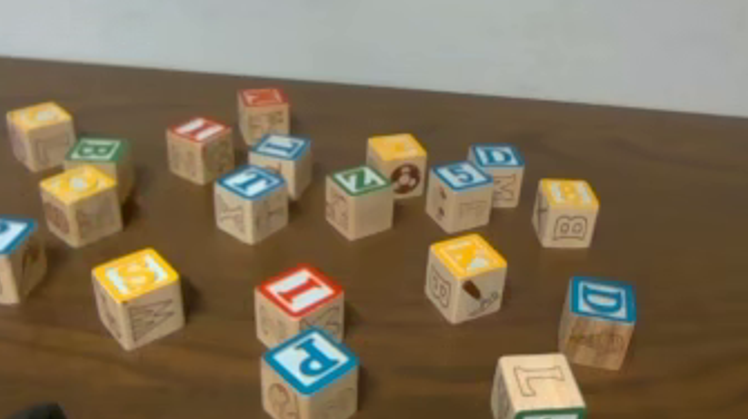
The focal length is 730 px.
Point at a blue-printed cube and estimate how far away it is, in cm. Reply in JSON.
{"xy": [601, 304], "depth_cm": 34.5}
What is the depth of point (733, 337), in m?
0.384
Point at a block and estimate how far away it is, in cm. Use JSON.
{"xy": [309, 364], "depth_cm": 29.2}
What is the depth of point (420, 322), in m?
0.369
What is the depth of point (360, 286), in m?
0.389
